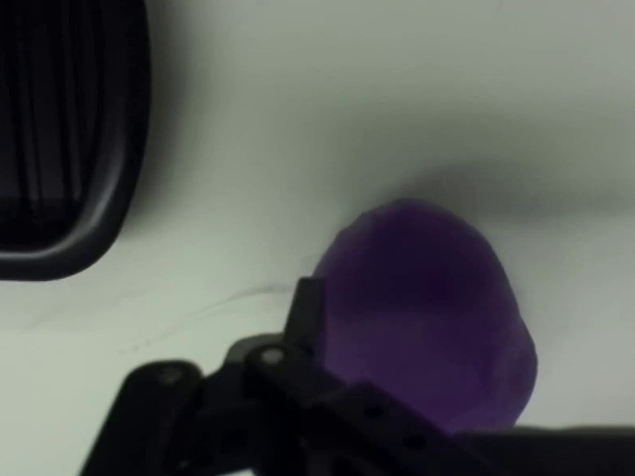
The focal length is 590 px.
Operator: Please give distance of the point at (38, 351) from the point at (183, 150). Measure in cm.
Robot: 10.6 cm
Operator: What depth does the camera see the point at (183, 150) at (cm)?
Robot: 22.5 cm
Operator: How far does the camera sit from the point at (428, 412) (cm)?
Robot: 17.7 cm
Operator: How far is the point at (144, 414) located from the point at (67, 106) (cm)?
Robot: 15.9 cm
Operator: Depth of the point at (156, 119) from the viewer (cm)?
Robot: 22.4 cm
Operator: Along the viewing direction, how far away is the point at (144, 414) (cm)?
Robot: 10.2 cm
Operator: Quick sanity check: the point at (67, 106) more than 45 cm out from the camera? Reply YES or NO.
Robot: NO
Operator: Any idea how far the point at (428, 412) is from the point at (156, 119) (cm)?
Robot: 14.3 cm
